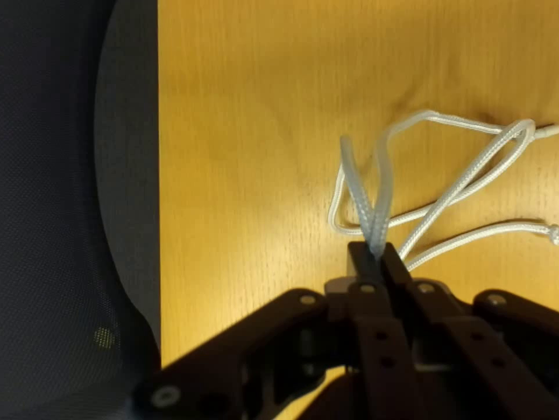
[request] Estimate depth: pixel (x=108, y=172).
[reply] about 50.5 centimeters
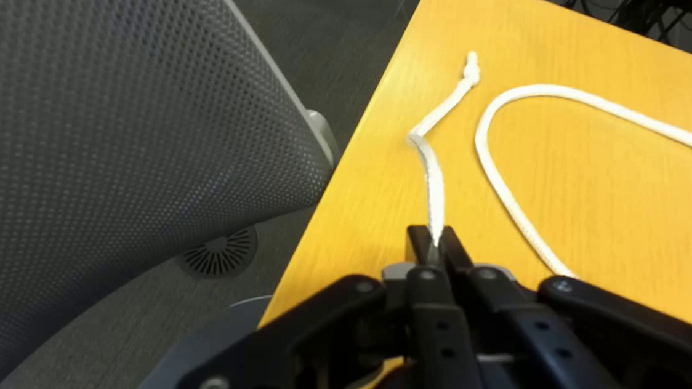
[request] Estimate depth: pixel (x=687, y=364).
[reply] about 9.4 centimeters
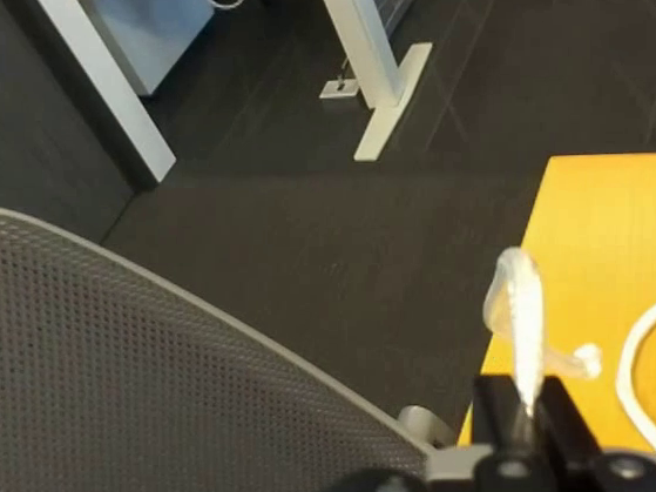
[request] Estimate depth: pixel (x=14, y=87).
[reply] about 195.1 centimeters
